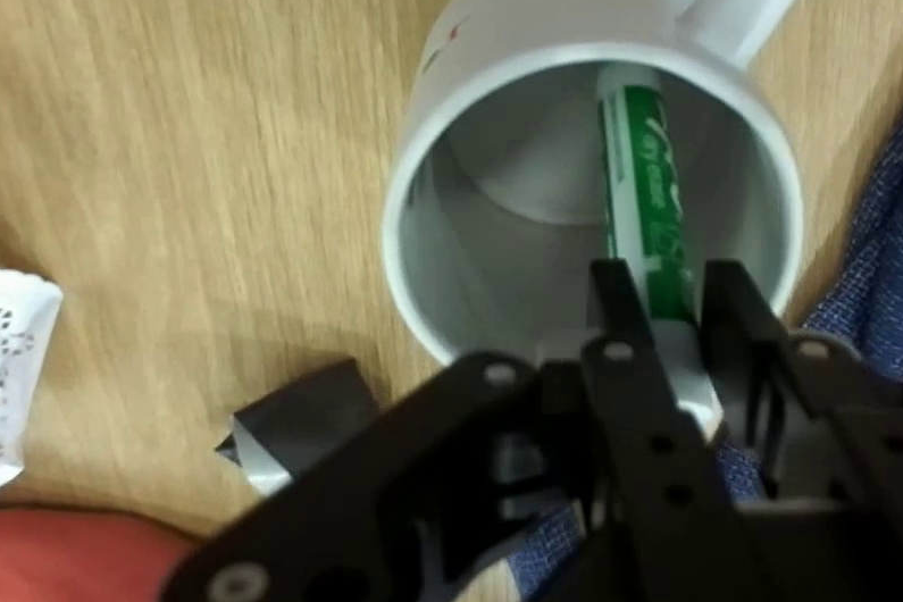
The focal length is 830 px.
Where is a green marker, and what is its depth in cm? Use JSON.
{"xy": [645, 211], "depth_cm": 18.1}
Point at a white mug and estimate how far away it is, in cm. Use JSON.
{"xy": [579, 3], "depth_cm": 17.1}
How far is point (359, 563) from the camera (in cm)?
8.6
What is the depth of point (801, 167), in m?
0.271
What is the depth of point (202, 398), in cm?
31.0
